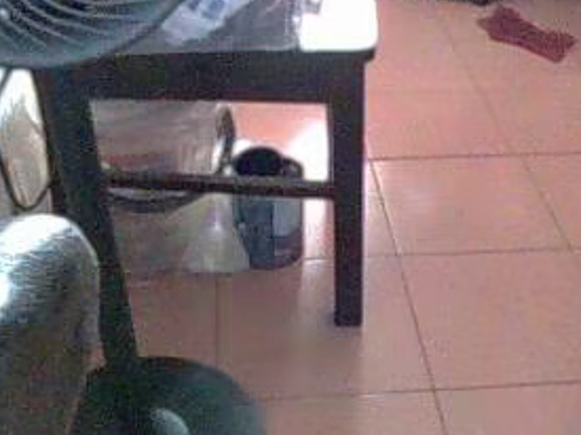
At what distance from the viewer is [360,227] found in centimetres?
105.5

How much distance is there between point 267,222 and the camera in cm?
119.0

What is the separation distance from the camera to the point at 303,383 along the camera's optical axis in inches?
42.21

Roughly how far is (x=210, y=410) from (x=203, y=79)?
37.8 centimetres

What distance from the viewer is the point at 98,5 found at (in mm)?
565

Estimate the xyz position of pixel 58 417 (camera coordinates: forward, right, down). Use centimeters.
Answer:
(9.1, -2.4, 2.1)

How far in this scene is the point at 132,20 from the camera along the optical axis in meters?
0.572

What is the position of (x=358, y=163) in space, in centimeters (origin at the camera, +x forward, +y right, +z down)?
(100.2, 7.9, -6.2)

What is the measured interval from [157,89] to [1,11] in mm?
379

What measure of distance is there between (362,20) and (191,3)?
0.654ft

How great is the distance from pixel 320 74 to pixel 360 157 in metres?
0.122

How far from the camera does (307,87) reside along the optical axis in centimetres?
93.4

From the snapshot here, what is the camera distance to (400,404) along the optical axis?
104.6cm

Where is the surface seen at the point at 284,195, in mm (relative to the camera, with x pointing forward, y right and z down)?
(1033, -7, -26)

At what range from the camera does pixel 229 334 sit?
1141mm

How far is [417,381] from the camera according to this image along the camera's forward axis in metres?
1.075
